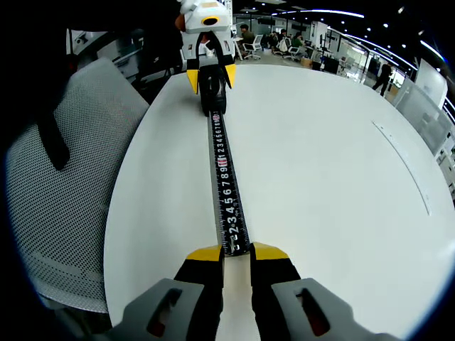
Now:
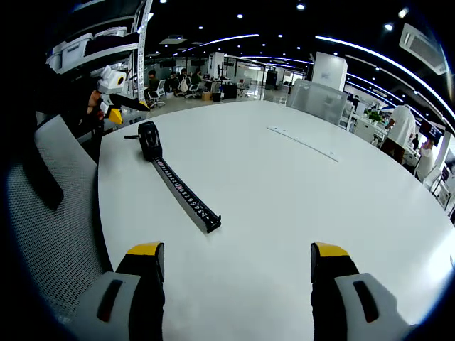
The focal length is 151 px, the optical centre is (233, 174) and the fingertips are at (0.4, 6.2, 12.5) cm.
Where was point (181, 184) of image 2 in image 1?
[228, 158]
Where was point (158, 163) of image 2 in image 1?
[214, 119]
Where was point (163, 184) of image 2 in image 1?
[207, 150]
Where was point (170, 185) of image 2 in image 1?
[212, 155]
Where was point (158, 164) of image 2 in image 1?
[213, 121]
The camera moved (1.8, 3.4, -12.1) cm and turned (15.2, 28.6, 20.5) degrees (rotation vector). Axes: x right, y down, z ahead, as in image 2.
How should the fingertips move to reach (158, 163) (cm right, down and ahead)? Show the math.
Same point in image 1: (214, 119)
Lens distortion: too large to triangulate
Depth by eye ≈ 31.1 cm
Right of the camera ≈ -16.9 cm
Down from the camera ≈ -2.6 cm
From the fingertips = (right, down, depth) − fingertips = (-16.9, -2.6, 31.1) − (0.4, 6.2, 12.5) = (-17.3, -8.8, 18.6) cm
Between the fingers? no
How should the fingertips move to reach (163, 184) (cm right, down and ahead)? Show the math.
Same point in image 1: (207, 150)
Lens distortion: too large to triangulate
Depth by eye ≈ 27.3 cm
Right of the camera ≈ -13.8 cm
Down from the camera ≈ 2.0 cm
From the fingertips = (right, down, depth) − fingertips = (-13.8, 2.0, 27.3) − (0.4, 6.2, 12.5) = (-14.2, -4.2, 14.8) cm
Between the fingers? no
